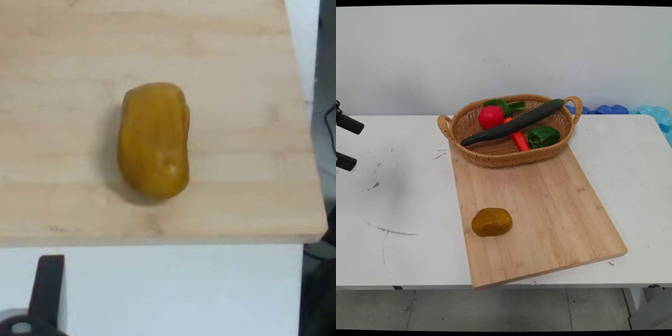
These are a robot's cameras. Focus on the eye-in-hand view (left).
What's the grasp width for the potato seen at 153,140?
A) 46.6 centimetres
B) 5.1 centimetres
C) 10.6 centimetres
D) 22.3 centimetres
B
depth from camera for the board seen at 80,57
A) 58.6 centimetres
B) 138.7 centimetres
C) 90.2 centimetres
A
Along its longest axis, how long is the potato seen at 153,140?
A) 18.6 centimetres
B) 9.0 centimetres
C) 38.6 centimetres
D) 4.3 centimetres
B
